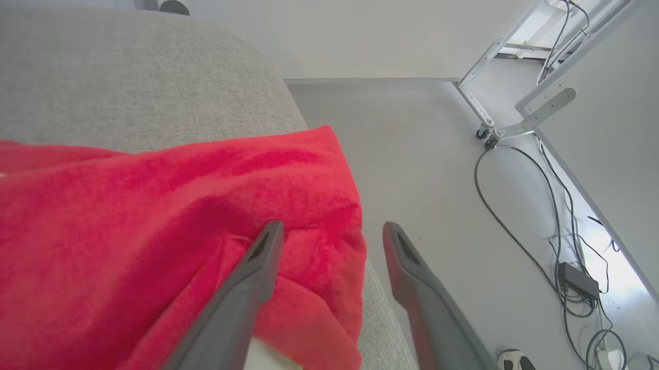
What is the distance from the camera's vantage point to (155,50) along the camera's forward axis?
230 mm

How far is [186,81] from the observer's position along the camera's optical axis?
0.725 ft

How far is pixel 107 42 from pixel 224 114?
0.13 m

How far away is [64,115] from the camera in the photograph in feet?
0.54

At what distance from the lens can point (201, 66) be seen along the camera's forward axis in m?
0.23

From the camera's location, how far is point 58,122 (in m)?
0.16

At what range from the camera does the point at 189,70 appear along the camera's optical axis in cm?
23.0

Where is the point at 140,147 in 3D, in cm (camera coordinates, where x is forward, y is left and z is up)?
(17.1, 12.9, 2.4)

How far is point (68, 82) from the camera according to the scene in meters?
0.18

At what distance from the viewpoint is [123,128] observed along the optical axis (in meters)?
0.17

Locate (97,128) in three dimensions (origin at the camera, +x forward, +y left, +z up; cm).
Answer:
(16.8, 15.9, 3.8)

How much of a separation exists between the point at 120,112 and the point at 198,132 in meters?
0.06
